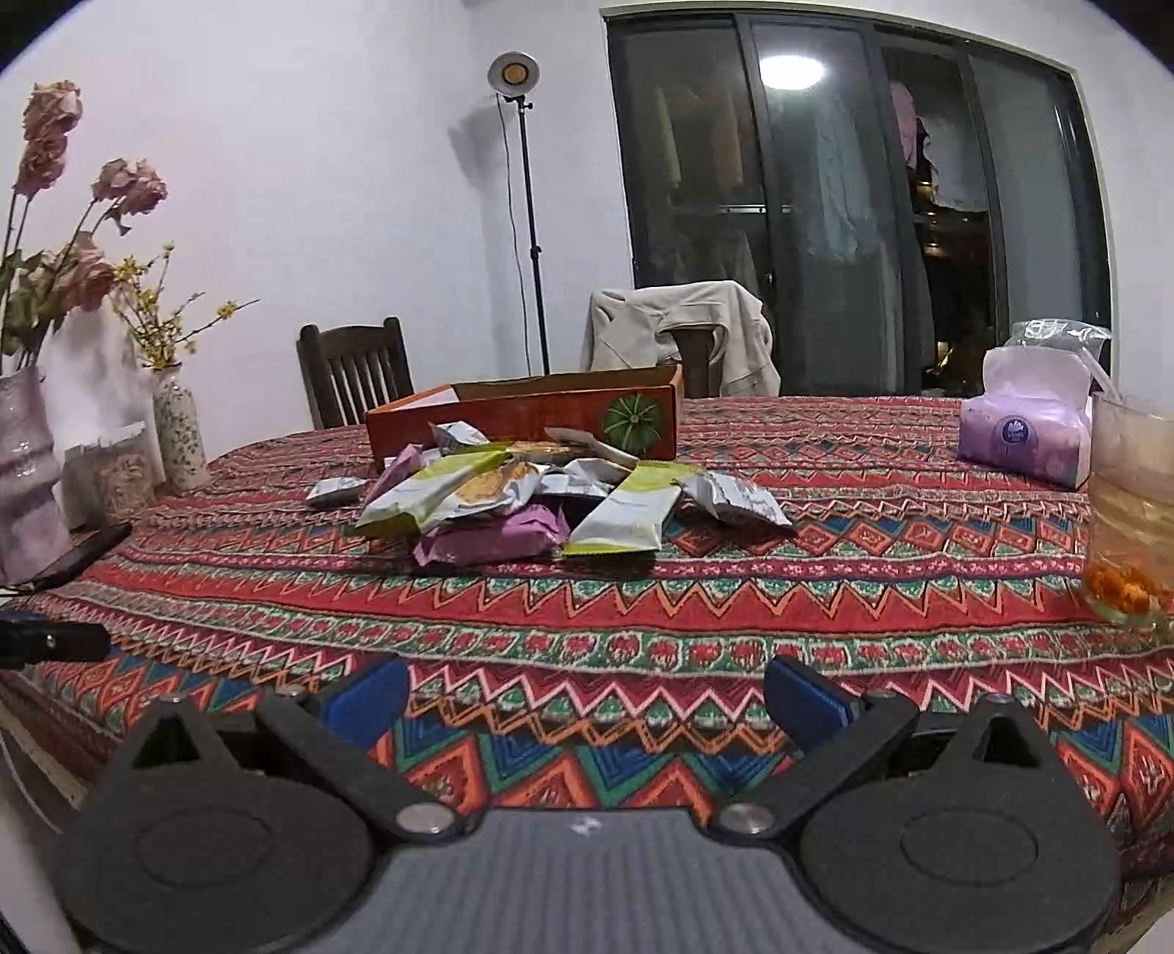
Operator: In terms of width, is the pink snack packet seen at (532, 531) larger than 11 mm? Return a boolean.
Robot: True
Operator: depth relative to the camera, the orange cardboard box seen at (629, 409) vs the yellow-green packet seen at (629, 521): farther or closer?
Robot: farther
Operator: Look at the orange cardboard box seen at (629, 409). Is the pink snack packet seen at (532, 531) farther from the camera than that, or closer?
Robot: closer
